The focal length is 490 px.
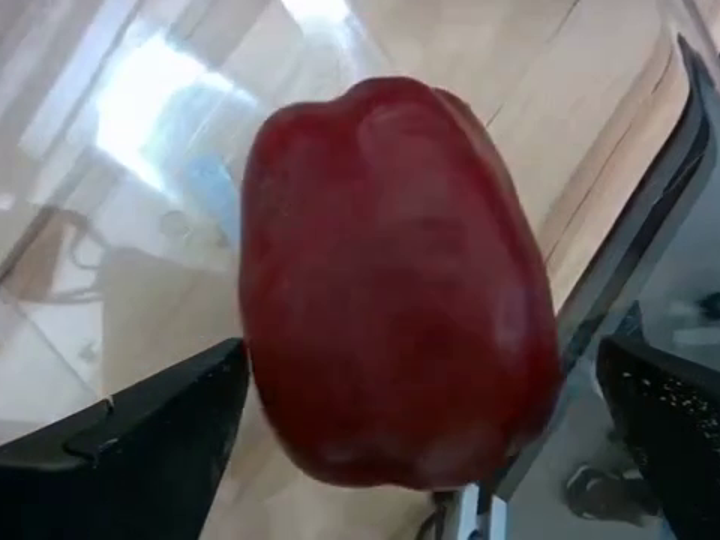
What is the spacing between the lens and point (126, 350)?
0.447ft

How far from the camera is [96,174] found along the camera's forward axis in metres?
0.133

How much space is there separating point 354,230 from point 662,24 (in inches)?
5.64

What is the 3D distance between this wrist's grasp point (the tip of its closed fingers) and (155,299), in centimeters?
7.8

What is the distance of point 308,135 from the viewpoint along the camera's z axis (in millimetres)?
95

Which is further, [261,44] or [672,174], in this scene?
[672,174]

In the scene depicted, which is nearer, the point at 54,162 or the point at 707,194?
the point at 54,162

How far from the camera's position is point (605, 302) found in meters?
0.163

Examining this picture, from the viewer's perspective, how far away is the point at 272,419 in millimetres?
98

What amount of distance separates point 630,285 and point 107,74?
6.86 inches

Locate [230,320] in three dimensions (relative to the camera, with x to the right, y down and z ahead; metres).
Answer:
(-0.037, 0.014, 0.141)

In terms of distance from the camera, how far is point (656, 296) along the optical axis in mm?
167

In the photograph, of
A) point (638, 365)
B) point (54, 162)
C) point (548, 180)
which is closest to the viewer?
point (638, 365)

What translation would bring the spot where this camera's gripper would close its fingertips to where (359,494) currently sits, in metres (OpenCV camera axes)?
(-0.015, 0.050, 0.041)

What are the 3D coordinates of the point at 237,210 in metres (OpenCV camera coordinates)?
(-0.035, -0.017, 0.139)

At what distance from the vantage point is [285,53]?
0.456 feet

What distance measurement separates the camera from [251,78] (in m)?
0.138

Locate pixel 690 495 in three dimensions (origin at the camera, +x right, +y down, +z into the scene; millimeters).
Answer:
(55, 38, 77)

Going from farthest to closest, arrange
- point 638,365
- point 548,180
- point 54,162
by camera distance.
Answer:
point 548,180 > point 54,162 > point 638,365

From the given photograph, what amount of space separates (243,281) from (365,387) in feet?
0.110

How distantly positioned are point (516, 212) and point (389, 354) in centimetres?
3.6

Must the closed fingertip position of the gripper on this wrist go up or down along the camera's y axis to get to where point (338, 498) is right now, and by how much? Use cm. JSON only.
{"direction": "down", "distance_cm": 5.1}

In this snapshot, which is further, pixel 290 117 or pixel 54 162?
pixel 54 162

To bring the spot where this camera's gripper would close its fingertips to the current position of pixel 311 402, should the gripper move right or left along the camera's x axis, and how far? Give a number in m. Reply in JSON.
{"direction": "left", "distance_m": 0.024}

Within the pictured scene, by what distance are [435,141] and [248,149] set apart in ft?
0.222

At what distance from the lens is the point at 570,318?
160mm

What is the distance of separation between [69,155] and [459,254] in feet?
0.357
